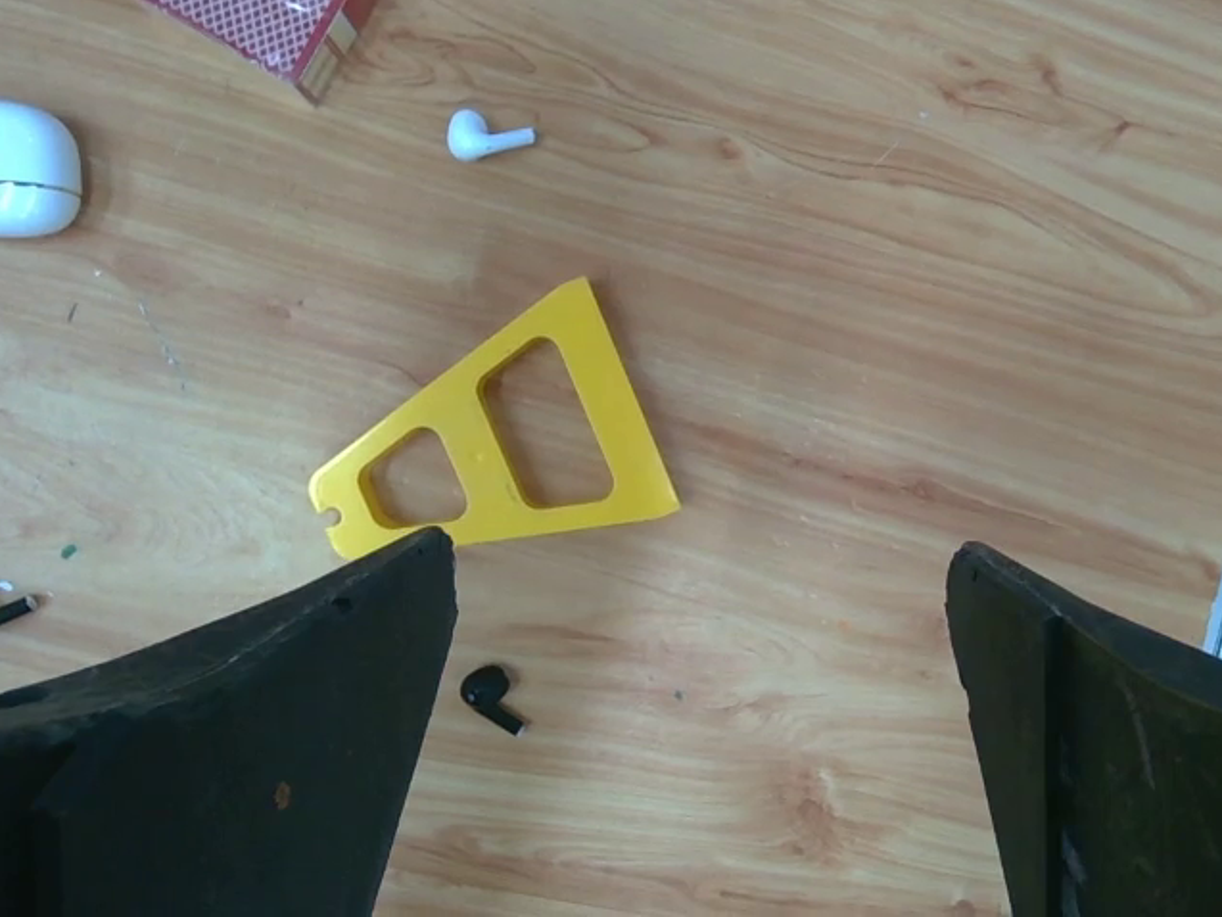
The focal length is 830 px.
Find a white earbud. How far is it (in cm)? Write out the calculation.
Location: (472, 144)
Edges: (447, 128), (511, 149)
Size in the image = sqrt((511 - 447)**2 + (149 - 128)**2) = 67 px
True size ~ 2.4 cm
Depth = focal length * true size / size in the image = 830 * 2.4 / 67 = 29.7 cm
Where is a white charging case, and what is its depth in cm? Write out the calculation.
Location: (2, 150)
Edges: (4, 102), (4, 236)
Size in the image = 236 - 102 = 134 px
True size ~ 4.4 cm
Depth = focal length * true size / size in the image = 830 * 4.4 / 134 = 27.3 cm
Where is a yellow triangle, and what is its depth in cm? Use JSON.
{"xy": [444, 409], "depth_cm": 30.4}
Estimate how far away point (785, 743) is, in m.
0.344
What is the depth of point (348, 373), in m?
0.314
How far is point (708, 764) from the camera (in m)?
0.339
